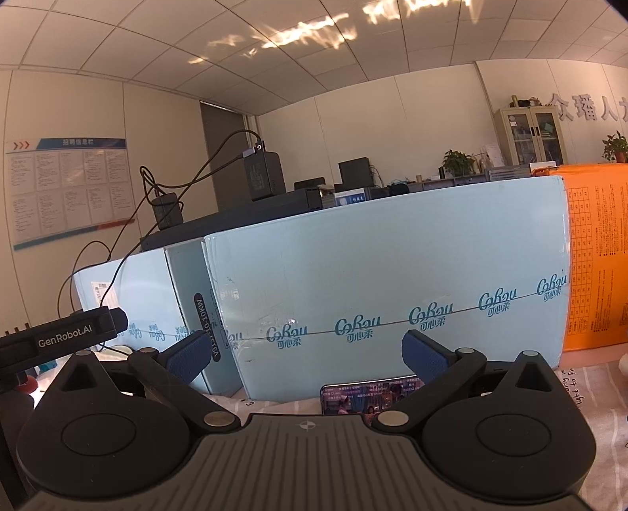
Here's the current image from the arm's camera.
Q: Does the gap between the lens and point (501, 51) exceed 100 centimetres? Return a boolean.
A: true
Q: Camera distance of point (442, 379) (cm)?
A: About 7.2 centimetres from the camera.
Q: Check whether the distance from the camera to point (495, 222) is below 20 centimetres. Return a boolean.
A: false
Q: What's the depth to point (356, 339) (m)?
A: Around 0.344 metres.
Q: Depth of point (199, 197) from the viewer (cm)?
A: Approximately 303.5 centimetres.
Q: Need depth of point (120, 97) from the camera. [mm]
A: Its depth is about 2039 millimetres.
